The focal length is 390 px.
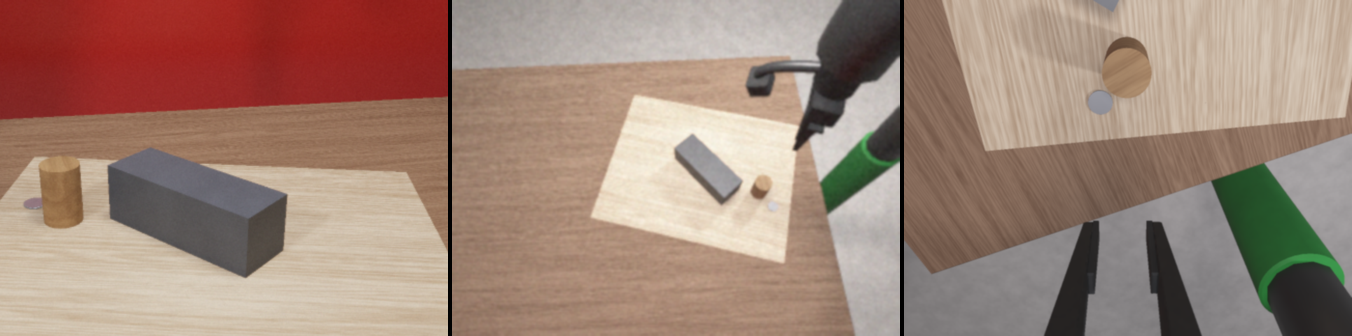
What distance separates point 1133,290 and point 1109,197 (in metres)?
0.992

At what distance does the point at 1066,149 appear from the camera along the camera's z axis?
35.7cm

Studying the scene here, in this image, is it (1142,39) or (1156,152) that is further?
(1156,152)

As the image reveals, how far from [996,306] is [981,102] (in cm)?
116.6

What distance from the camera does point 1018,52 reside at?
318 mm

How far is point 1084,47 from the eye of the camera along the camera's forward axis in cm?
31.6

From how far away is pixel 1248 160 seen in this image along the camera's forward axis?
1.189ft

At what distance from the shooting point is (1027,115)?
0.342 m

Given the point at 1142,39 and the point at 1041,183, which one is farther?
the point at 1041,183

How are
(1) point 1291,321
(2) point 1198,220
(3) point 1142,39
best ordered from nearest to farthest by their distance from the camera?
(3) point 1142,39 → (1) point 1291,321 → (2) point 1198,220

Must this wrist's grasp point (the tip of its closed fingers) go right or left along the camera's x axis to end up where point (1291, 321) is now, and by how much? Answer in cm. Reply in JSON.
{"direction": "right", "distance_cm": 15.0}

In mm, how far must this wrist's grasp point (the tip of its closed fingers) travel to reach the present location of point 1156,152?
236

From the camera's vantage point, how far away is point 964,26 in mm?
309

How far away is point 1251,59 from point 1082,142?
0.162 meters

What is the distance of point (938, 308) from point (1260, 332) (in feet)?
3.717

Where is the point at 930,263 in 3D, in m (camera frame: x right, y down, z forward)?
(-0.212, 0.103, 0.415)

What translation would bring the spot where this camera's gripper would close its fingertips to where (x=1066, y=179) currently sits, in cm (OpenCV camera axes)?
(-5.8, -0.9, 24.4)

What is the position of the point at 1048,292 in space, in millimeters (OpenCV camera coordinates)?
(-266, 419, 1298)

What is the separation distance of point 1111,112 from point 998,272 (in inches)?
42.34

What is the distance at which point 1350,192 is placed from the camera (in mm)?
1128

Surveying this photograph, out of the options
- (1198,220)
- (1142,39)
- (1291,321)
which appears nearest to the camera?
(1142,39)

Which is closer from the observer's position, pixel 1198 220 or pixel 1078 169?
pixel 1078 169

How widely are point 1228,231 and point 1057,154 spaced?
93.2cm

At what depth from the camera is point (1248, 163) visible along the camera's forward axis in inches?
14.33

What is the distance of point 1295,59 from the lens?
321 mm

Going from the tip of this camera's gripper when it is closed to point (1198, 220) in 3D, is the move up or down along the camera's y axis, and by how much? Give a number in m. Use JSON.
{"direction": "down", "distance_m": 0.140}

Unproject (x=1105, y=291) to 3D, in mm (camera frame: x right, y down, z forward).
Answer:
(-74, 414, 1296)
